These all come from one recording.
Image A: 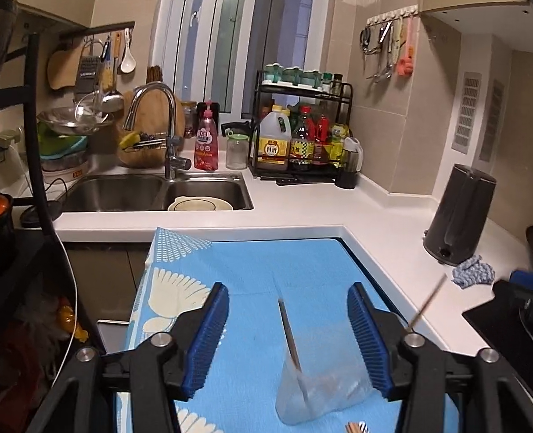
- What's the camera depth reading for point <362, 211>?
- approx. 0.839 metres
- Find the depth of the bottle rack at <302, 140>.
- approx. 1.027 metres
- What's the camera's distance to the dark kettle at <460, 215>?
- approx. 0.501 metres
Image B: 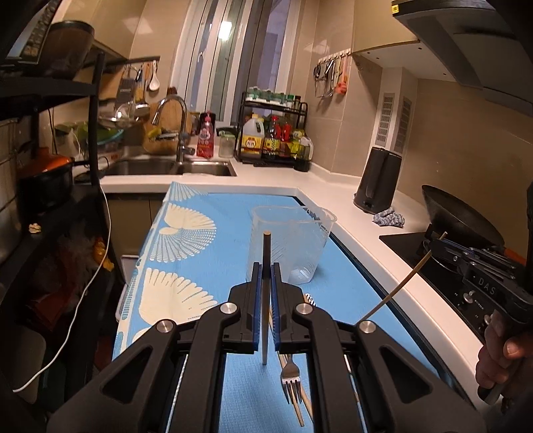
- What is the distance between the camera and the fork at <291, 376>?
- approx. 0.222 metres
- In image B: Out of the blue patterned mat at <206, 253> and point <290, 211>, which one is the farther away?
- the blue patterned mat at <206, 253>
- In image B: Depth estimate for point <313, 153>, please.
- approx. 1.120 metres
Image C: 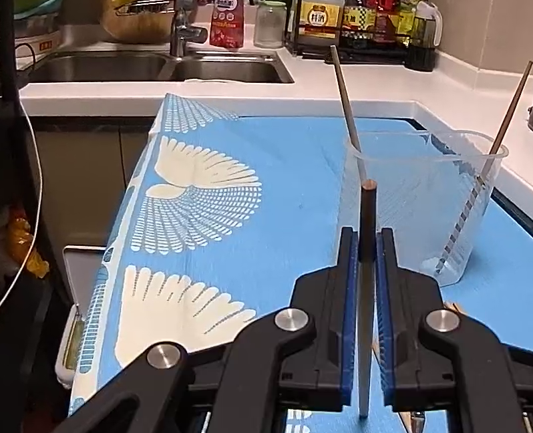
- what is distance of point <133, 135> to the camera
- approx. 0.755 metres
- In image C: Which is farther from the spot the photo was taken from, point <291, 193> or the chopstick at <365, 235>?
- point <291, 193>
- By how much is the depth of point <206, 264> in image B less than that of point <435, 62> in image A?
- 0.243 metres
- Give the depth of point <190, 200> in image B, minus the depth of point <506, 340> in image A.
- 0.319 metres
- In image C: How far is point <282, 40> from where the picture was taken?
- approx. 1.158 metres
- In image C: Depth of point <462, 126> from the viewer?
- approx. 0.660 metres
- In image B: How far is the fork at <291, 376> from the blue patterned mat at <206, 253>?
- approx. 0.317 metres
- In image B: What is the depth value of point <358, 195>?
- approx. 0.743 metres
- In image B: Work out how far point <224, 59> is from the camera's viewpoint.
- approx. 1.046 metres
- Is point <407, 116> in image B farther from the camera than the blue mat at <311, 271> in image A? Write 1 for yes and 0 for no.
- 1
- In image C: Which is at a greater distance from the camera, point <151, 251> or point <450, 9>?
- point <450, 9>
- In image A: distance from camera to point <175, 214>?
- approx. 0.709 metres
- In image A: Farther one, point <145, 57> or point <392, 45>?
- point <145, 57>
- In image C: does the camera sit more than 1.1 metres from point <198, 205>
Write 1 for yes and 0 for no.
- 0
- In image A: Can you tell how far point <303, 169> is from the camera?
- approx. 1.073 metres
